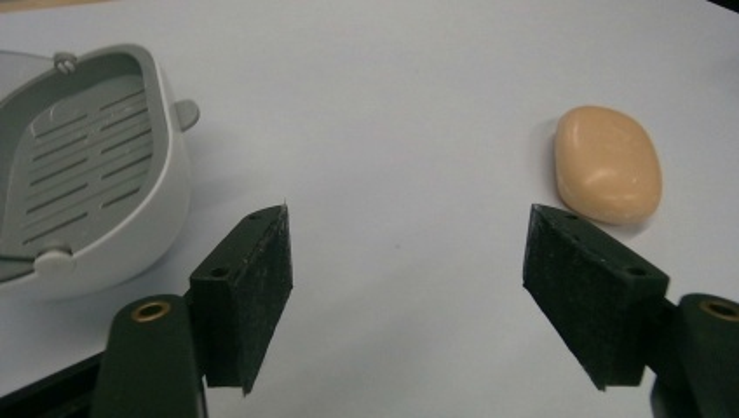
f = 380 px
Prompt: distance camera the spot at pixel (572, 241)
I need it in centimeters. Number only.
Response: 8.2

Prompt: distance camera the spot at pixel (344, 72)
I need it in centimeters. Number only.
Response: 28.4

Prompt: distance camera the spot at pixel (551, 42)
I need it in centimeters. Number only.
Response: 34.2

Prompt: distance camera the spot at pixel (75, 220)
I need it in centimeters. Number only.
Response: 14.3

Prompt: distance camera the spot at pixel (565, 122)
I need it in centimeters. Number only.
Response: 23.4

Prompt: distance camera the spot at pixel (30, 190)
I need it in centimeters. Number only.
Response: 15.8

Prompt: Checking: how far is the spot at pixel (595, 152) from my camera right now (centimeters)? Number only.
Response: 21.0

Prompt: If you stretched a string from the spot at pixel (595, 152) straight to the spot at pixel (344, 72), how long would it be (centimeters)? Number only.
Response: 17.8

